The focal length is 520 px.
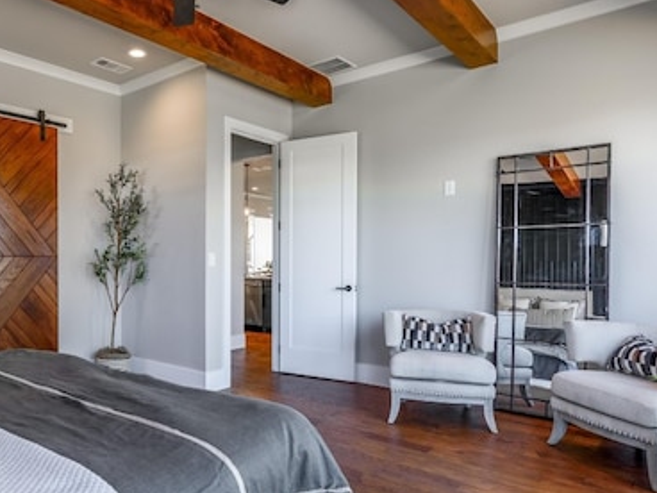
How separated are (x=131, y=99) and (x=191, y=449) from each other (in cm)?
439

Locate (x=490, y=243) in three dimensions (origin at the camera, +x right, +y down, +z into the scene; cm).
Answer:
(122, -1, 437)

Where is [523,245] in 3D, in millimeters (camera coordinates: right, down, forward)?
(1404, 3, 4195)

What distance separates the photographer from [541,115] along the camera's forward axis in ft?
13.9

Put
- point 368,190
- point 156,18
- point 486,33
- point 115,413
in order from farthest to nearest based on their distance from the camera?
point 368,190 > point 486,33 > point 156,18 > point 115,413

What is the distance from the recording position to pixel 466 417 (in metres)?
3.95

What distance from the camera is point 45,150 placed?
4.29 metres

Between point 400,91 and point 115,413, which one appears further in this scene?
point 400,91

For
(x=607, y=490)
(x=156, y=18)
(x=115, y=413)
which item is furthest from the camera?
(x=156, y=18)

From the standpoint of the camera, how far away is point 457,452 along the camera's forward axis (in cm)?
319

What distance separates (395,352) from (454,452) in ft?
3.20

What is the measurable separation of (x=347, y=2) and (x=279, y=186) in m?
1.96

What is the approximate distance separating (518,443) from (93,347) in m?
3.63

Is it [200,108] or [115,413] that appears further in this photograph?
[200,108]

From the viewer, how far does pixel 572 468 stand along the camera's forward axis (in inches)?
120

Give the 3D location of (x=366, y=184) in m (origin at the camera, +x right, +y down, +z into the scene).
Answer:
(0.31, -0.56, 4.92)

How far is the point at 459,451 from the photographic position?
3.22m

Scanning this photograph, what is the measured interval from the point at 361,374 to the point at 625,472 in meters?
2.20

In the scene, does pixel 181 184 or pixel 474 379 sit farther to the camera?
pixel 181 184

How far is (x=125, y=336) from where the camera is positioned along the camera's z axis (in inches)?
192

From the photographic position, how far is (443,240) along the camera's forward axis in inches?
180

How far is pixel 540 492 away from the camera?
2726mm

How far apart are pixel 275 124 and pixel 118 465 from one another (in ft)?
14.3
